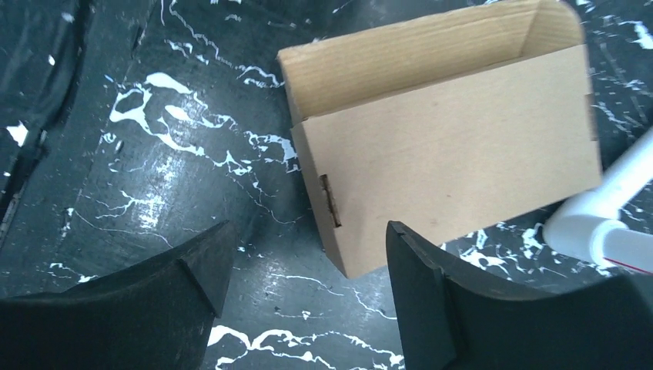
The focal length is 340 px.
If a pan meant to centre the white cylinder at [627, 243] went the right way but far too far, which edge of the view would the white cylinder at [627, 243] drift toward, left or right?
Left.

Which direction in the camera image, left or right, would you advise sending the gripper so it ends up farther from the white cylinder at [627, 243]?
Left.

